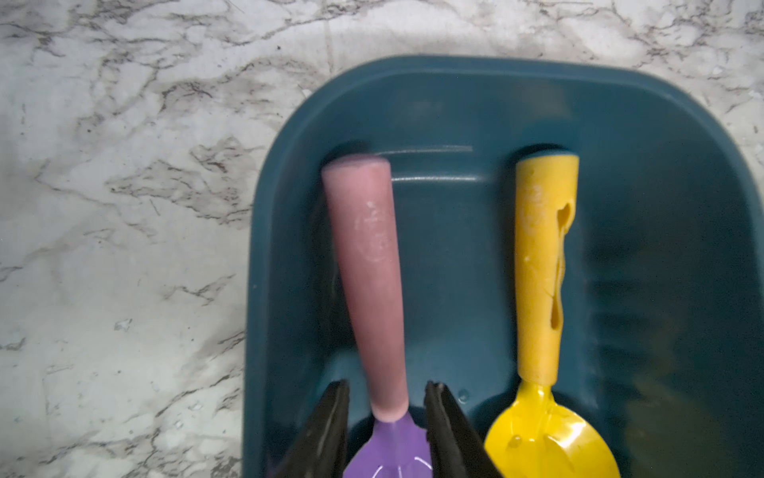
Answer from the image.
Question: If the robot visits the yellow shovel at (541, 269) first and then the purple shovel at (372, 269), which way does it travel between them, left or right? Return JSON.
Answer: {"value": "left"}

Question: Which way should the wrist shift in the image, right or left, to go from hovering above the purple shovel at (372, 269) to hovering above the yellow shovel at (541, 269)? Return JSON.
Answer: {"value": "right"}

